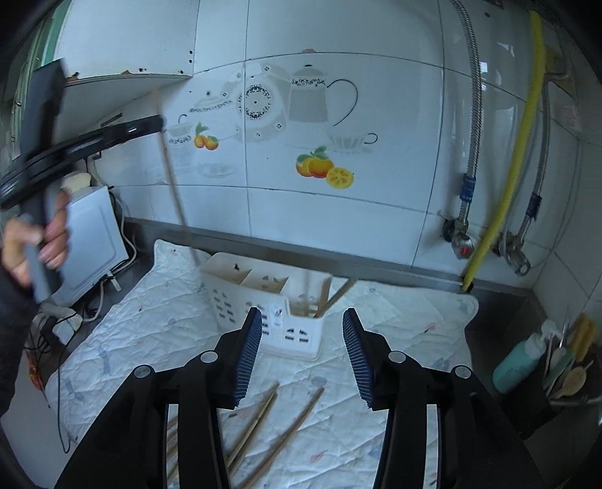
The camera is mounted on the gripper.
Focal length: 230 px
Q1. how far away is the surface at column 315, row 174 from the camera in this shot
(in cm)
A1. 37.5

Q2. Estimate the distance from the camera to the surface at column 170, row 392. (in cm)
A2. 6.0

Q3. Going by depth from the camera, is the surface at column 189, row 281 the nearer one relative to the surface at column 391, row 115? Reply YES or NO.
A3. NO

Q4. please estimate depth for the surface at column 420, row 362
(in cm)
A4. 34.0

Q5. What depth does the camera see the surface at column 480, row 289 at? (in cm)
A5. 34.4

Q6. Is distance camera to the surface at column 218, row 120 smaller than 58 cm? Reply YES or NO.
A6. YES

